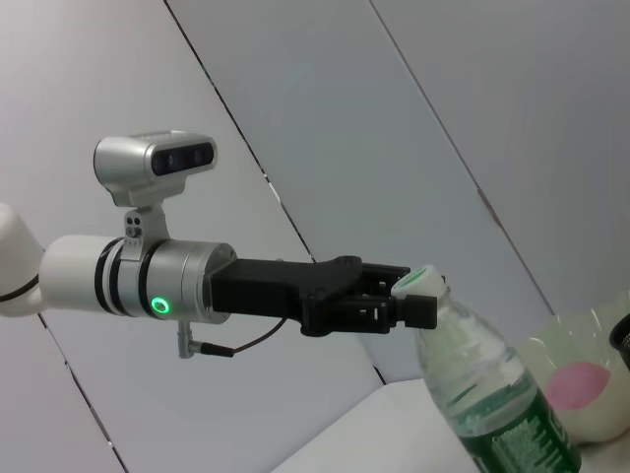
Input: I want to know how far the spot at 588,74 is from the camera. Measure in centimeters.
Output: Somewhere near 50.6 cm.
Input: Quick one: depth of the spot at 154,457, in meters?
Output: Roughly 0.815 m.
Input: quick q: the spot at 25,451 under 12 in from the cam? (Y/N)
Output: N.
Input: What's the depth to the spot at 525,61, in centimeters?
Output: Close to 54.4 cm.
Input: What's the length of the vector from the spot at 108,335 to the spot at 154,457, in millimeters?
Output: Around 177 mm.
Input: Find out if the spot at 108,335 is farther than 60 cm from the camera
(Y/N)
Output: Y.
